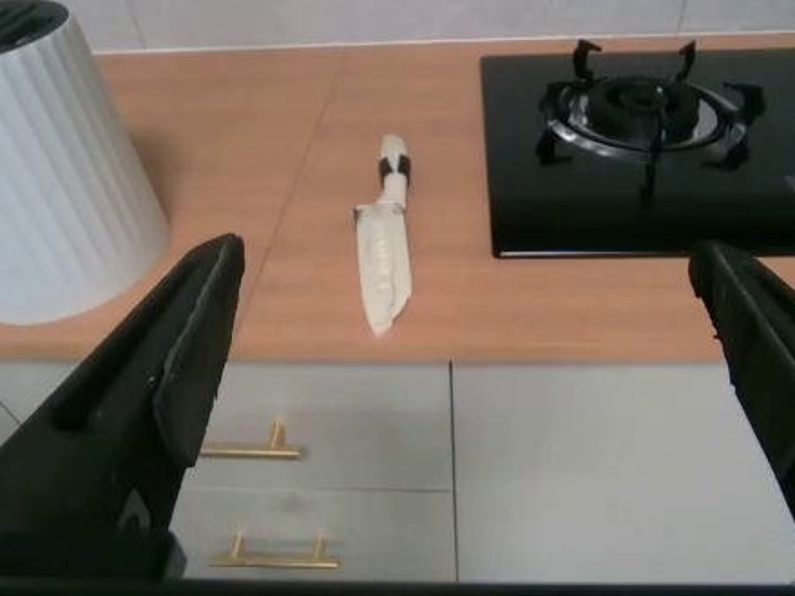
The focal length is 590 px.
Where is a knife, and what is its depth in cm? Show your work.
Location: (386, 256)
Edges: (355, 235), (406, 234)
Apparent size = sqrt((406 - 355)^2 + (235 - 234)^2) = 51 px
Real size ≈ 4.0 cm
Depth = focal length * real size / apparent size = 590 * 4.0 / 51 = 46.3 cm
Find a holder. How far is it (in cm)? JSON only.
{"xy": [8, 151], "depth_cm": 38.4}
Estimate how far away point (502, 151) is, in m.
0.56
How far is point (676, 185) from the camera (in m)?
0.52
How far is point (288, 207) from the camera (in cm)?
51.9
